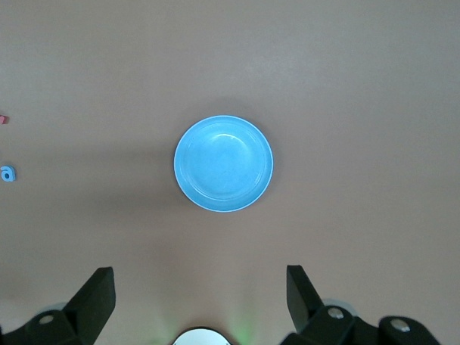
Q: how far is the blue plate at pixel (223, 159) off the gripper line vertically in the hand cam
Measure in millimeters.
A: up by 20 mm
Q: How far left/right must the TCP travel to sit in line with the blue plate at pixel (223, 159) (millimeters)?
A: right by 23 mm
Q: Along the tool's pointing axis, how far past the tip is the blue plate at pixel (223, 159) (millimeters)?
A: 442 mm
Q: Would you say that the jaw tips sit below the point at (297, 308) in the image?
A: no
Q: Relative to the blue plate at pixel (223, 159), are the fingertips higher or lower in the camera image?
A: lower
